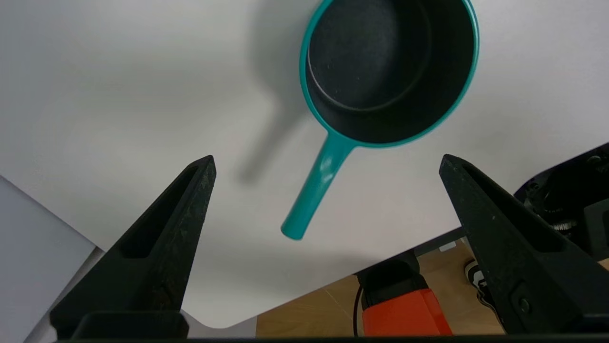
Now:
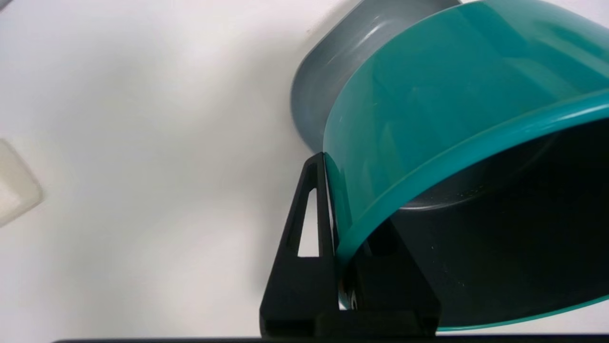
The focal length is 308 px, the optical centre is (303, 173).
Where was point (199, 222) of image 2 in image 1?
out of view
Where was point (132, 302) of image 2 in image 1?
[95, 37]
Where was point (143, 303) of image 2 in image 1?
[110, 38]
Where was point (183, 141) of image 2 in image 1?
out of view
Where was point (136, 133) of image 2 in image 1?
out of view
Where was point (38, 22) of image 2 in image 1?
out of view
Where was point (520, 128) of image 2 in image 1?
moved
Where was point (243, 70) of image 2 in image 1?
out of view
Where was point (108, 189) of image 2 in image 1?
out of view
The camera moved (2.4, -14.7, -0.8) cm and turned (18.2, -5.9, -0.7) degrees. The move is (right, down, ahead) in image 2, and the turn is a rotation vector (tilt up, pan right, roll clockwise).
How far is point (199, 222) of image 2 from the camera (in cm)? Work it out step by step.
Match in image 1: out of view, so can't triangulate
Estimated depth ≈ 26.3 cm
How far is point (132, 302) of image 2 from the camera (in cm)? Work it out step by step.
Match in image 1: (95, 37)
Lens distortion: small
Corrected for the turn = (95, 37) rotated by (-18.2, 5.9, 0.7) degrees = (153, 145)
Parallax in y = 145 - 302 = -157 px
Pixels from centre = 145 - 173 = -28 px
Depth = (focal length * move down - pixels from centre * move ahead) / parallax = (308 * (-14.7) - (-28) * (-0.8)) / (-157) = (-4527.6 - 22.4) / (-157) = -4550 / (-157) = 29.0 cm
